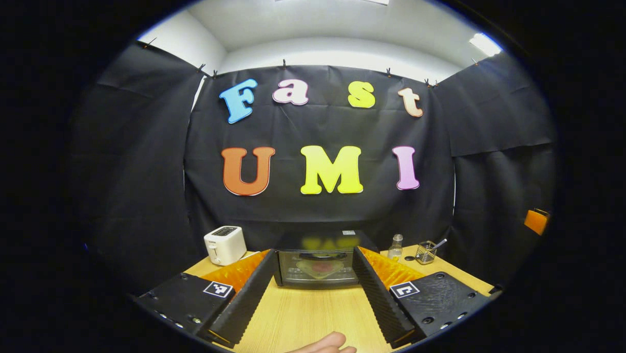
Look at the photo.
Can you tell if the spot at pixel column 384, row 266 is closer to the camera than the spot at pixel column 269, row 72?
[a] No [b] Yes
b
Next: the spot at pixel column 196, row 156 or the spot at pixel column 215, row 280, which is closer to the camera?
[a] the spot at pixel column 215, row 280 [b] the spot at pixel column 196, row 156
a
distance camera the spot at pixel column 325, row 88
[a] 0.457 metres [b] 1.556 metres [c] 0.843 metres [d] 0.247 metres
c
